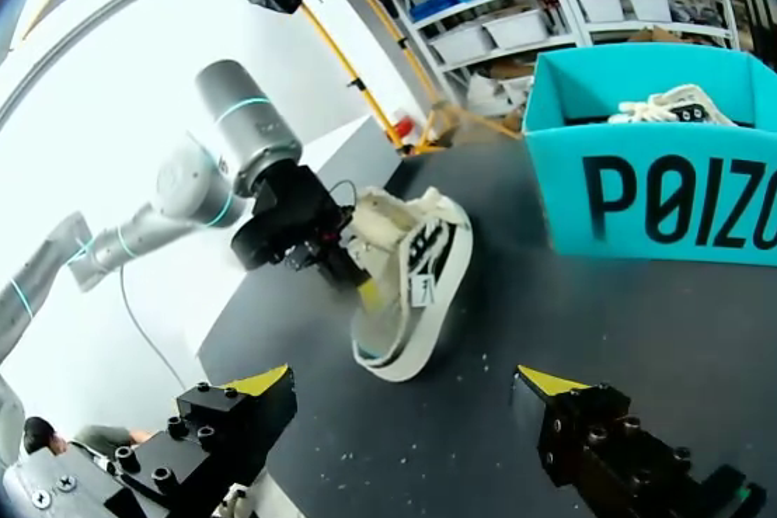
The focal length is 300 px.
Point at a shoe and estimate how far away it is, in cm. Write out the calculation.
Position in the image: (411, 244)
Opposite edges: (410, 201), (410, 378)
Apparent span = 378 - 201 = 177 px
Actual span ≈ 19.7 cm
Depth = focal length * actual span / apparent span = 300 * 19.7 / 177 = 33.4 cm
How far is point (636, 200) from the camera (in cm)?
19.8
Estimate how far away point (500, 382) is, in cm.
25.6
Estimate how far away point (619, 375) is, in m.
0.196
